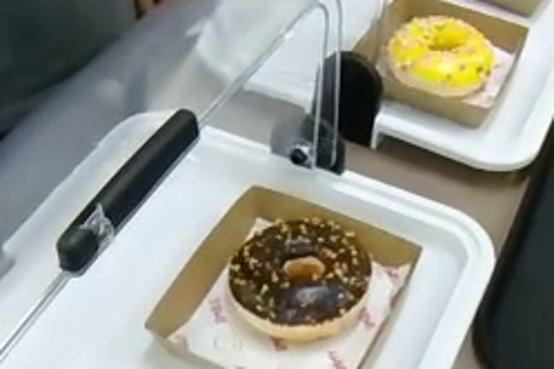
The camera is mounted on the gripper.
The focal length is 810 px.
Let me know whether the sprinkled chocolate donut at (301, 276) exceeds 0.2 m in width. nope
